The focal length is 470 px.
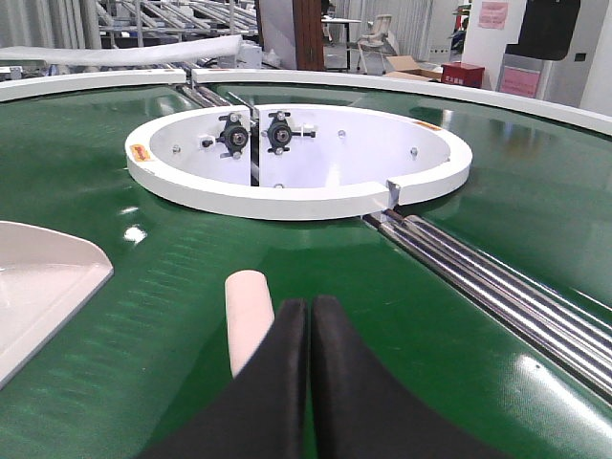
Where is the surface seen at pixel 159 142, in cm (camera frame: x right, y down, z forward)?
(-28.0, -13.4, 89.6)

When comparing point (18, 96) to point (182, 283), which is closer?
point (182, 283)

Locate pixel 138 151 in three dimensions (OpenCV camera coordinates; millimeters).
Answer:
(-279, -101, 780)

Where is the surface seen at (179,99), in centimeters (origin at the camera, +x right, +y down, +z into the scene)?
(-35.9, -31.7, 132.9)

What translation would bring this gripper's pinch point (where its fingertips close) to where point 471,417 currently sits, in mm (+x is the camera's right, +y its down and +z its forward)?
(128, 129, 249)

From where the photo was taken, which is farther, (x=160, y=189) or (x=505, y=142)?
(x=505, y=142)

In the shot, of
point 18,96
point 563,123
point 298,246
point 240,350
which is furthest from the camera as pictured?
point 563,123

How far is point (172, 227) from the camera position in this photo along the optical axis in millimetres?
629

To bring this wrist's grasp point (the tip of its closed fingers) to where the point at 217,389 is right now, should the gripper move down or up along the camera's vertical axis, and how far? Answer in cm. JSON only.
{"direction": "down", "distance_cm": 11.3}

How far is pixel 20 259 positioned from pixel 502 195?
0.71 m

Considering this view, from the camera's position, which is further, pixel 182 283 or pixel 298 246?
pixel 298 246

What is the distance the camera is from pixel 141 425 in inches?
13.74

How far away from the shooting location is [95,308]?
1.535 feet

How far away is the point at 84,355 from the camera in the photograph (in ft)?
1.34

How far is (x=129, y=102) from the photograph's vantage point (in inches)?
49.67

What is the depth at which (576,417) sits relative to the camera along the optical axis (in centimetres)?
37.3

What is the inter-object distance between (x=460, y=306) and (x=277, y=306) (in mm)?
193

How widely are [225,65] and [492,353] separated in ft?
5.94

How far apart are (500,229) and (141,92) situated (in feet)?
3.61

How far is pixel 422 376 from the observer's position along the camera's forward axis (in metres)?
0.41

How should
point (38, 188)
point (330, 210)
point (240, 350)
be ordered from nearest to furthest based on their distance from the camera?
point (240, 350) < point (330, 210) < point (38, 188)

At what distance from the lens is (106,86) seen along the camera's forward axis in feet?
4.55

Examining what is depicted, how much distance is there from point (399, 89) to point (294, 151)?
25.12 inches

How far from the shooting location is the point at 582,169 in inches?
37.65

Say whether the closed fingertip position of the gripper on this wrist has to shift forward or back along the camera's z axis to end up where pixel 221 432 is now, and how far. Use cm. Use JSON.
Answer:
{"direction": "back", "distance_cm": 5.6}

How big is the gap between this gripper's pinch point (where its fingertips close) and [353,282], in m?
0.42

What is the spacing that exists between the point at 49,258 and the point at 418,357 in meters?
0.40
